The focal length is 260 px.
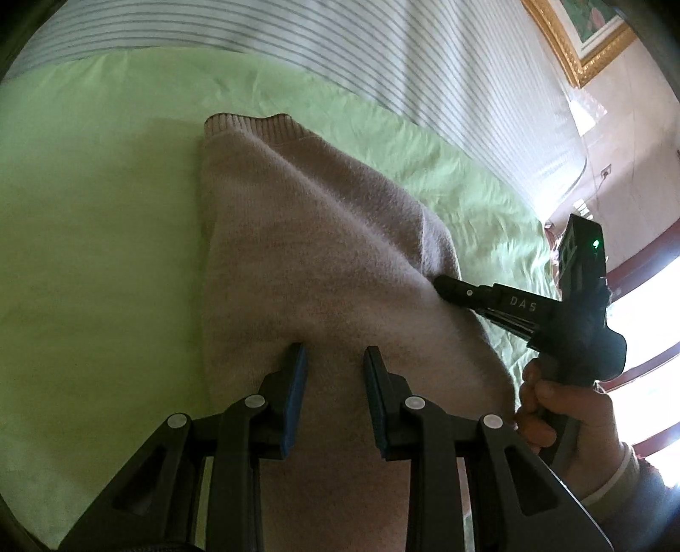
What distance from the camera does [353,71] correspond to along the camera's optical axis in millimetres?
214

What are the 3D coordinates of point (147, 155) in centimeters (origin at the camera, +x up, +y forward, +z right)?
(9.1, 13.1, -13.6)

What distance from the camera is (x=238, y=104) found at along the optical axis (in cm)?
16.9

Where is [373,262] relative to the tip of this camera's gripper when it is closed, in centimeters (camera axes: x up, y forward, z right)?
(4.6, 1.7, 2.1)

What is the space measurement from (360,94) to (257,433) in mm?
320

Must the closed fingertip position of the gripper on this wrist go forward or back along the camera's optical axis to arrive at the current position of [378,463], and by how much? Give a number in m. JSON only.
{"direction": "back", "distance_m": 0.040}

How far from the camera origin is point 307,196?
14.2cm

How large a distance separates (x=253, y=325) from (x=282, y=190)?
77 millimetres

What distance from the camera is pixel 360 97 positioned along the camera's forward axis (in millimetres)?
238

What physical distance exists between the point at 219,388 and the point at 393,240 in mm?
145

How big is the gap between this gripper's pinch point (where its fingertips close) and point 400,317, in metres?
0.041

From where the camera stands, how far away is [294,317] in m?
0.116

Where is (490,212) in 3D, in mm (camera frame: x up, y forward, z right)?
(123, 384, 266)

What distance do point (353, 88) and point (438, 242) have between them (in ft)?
0.650

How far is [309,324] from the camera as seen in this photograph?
117 mm

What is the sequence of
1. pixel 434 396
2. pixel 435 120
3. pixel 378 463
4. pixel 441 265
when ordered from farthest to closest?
pixel 435 120, pixel 441 265, pixel 434 396, pixel 378 463

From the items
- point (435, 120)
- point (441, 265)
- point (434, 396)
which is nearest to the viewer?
point (434, 396)

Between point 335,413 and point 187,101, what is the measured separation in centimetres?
24.6

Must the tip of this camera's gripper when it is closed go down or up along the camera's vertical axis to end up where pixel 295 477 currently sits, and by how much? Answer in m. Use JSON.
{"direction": "down", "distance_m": 0.045}

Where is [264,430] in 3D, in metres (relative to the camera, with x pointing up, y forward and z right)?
(-0.045, 0.067, -0.022)

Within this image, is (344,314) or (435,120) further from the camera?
(435,120)

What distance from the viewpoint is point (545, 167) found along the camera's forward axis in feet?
1.364

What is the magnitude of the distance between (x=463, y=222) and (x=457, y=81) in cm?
19.9

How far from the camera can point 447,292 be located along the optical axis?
0.606 feet

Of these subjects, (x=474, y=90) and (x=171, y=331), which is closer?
(x=171, y=331)

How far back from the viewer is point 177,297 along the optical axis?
12.4cm

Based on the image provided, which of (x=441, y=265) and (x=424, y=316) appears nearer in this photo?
(x=424, y=316)
